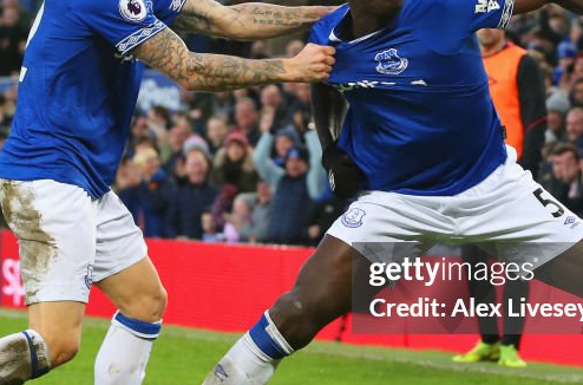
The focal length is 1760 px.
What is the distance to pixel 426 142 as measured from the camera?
6651 mm

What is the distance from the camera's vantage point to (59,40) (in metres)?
6.51

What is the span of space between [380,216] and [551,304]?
18.8 ft

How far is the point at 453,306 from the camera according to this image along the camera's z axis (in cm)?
1255

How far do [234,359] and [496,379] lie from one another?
453 cm

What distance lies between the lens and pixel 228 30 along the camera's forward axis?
6.86 m

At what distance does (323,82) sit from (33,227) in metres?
1.20

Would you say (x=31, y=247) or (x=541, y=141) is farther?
(x=541, y=141)

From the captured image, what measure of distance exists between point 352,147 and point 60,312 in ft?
4.34

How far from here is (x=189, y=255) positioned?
15.3 m

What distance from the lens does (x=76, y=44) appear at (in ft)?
21.3

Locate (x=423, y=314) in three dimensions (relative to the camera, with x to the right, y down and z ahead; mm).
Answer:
(963, 894, 12959)

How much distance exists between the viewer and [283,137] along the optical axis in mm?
15687

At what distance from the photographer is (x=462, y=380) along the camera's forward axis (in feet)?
35.2

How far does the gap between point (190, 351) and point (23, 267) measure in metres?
6.11

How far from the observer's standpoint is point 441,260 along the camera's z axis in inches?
493

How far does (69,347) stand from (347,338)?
7479mm

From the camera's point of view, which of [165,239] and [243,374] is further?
[165,239]

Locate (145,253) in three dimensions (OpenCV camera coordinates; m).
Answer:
(-0.57, 0.24, 6.93)

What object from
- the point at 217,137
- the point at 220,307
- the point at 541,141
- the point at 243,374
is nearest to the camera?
the point at 243,374

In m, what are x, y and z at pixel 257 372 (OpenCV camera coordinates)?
(-0.12, 0.66, 6.48)

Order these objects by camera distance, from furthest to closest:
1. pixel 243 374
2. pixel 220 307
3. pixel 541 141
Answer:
pixel 220 307, pixel 541 141, pixel 243 374
